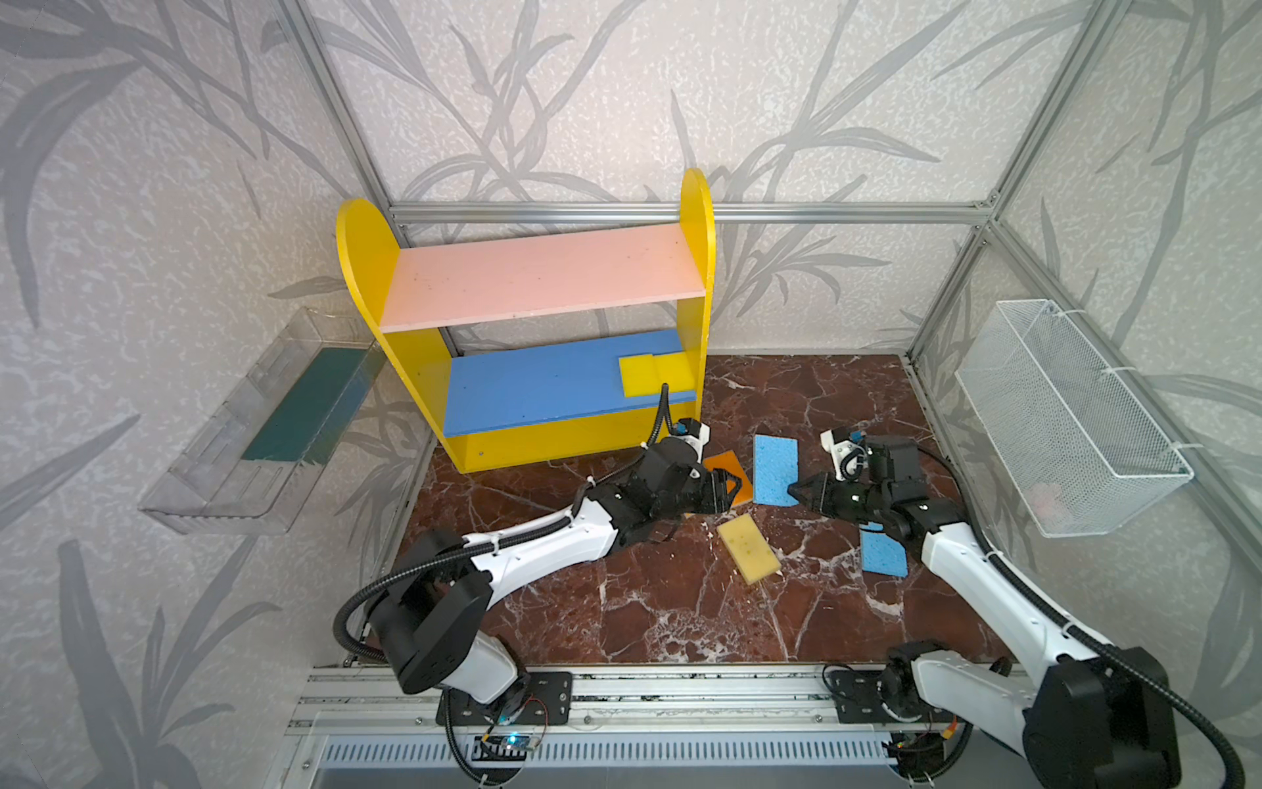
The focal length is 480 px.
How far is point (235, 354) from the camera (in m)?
0.65
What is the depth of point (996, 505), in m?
1.00
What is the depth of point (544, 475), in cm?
101.9
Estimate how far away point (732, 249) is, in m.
1.06
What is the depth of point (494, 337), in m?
1.25
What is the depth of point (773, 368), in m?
1.22
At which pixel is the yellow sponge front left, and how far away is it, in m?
(640, 378), 0.963 m
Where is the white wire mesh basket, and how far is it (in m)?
(1060, 457), 0.800 m
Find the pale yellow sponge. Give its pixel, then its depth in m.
(743, 542), 0.902 m
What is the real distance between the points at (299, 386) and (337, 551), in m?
0.31
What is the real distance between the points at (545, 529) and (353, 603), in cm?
18.1
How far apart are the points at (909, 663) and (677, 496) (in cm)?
38.1
